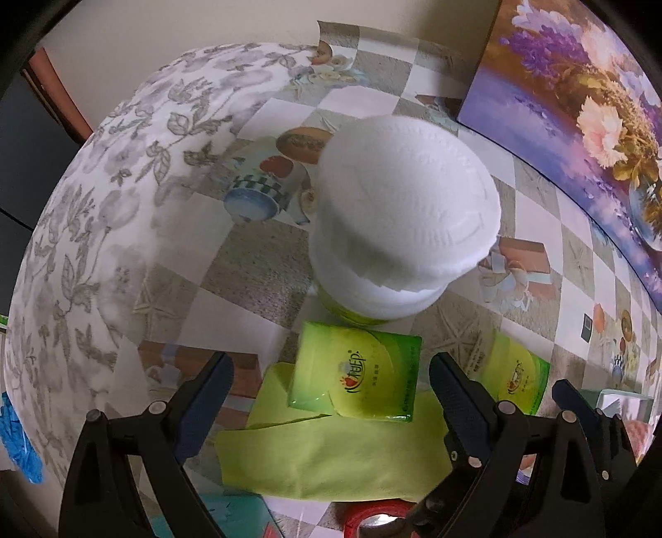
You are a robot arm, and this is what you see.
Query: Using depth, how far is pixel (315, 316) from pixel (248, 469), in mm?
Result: approx 109 millimetres
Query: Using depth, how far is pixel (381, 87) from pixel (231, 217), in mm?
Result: approx 211 millimetres
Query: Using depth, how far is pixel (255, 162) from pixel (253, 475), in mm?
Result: approx 223 millimetres
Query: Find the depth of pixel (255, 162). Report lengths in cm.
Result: Estimated at 17.8 centimetres.
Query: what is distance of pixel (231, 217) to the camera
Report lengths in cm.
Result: Depth: 16.5 centimetres.
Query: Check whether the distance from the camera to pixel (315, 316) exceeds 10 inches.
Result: No.
